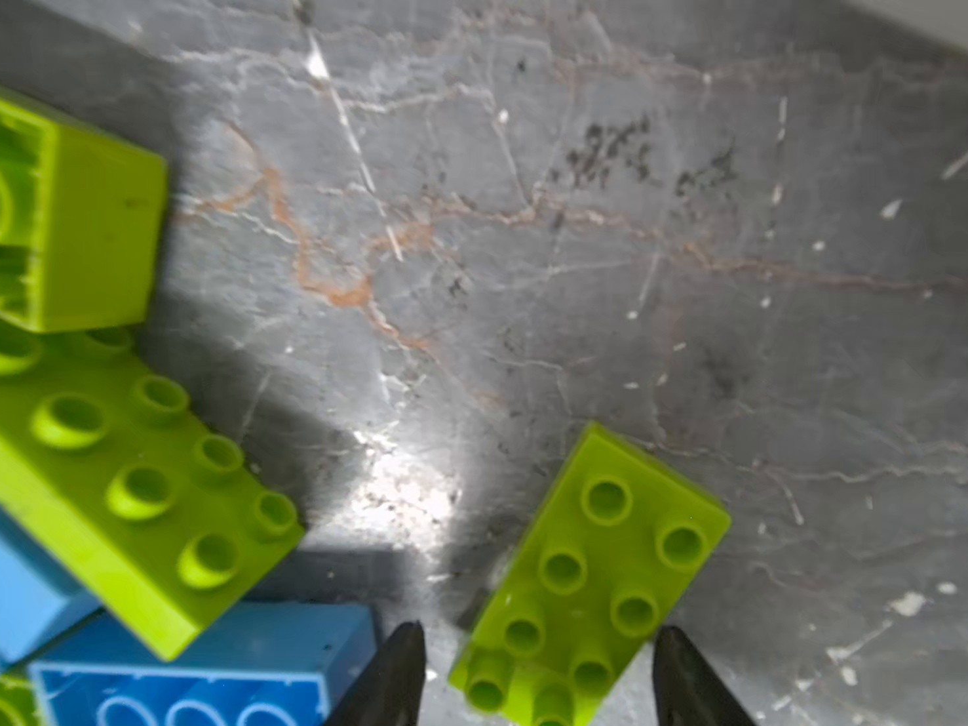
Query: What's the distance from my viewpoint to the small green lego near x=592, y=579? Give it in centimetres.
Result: 9 centimetres or so.
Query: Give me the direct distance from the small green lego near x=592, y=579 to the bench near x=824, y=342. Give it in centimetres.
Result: Close to 6 centimetres.
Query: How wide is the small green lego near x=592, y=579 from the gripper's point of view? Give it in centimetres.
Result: 3 centimetres wide.
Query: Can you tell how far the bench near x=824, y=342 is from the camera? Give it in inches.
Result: I'd say 3 inches.
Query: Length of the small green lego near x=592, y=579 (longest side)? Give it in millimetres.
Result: Roughly 63 millimetres at its longest.
